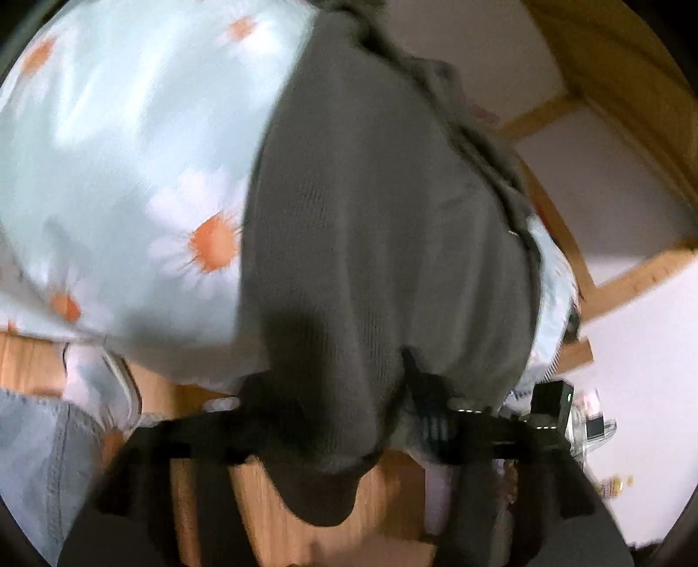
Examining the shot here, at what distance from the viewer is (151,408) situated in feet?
1.080

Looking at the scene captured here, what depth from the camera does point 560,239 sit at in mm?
869

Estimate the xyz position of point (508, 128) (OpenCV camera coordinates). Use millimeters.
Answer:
(953, -972, 1160)

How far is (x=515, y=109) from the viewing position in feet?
3.479

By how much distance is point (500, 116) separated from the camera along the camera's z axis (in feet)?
3.693

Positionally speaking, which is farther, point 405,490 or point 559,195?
point 559,195

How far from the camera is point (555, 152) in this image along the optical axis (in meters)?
0.958

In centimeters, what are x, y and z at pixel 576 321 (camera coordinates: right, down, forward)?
(77.0, 9.7, 65.7)

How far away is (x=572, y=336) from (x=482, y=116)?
94.9cm

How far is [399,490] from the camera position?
0.672 m

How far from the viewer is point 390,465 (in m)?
0.694

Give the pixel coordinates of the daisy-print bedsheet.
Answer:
(131, 166)

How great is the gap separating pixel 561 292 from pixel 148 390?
958 mm

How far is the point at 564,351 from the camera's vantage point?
0.756 meters

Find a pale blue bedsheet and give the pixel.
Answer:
[131,144]

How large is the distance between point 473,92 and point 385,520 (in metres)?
1.880

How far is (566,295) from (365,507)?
814 mm
